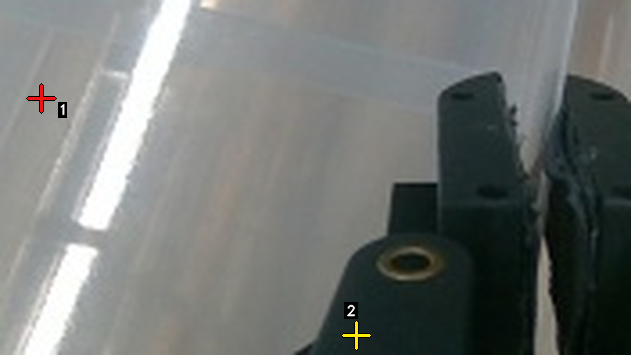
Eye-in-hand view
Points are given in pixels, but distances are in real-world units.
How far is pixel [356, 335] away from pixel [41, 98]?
The distance is about 16.4 cm.

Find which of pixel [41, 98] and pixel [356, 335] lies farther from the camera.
Pixel [41, 98] sits farther back.

